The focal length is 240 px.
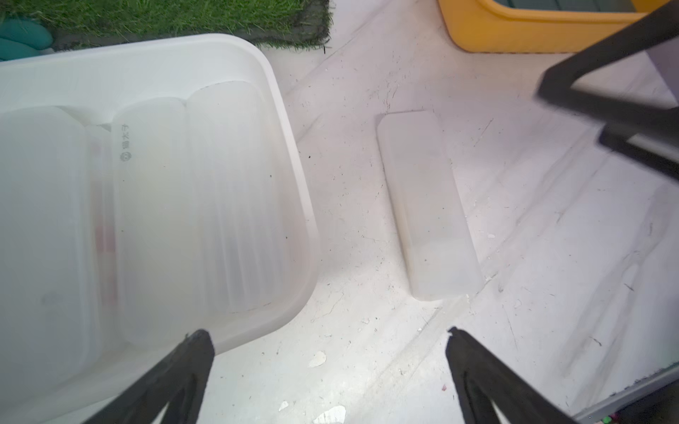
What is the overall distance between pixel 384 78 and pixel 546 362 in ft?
1.18

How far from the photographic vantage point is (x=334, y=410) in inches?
8.71

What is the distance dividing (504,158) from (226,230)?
343 mm

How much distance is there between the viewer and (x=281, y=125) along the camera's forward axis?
20.4cm

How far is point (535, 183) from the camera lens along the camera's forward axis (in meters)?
0.30

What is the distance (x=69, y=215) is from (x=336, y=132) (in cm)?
26.0

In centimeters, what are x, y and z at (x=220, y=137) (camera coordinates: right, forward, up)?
(-11.8, 24.6, 7.0)

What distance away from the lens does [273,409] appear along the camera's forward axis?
21.6cm

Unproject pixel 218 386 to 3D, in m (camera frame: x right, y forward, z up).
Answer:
(-0.105, 0.216, -0.151)

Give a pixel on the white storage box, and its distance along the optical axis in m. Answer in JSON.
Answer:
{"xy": [290, 147], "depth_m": 0.200}

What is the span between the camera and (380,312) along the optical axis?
9.70 inches

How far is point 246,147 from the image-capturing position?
24.6cm

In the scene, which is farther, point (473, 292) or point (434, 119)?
point (434, 119)

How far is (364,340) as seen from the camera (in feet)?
0.78

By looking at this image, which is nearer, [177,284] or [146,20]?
[177,284]

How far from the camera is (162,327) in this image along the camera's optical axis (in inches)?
8.04

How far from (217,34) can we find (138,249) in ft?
0.65

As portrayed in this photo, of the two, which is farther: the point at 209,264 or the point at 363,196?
the point at 363,196
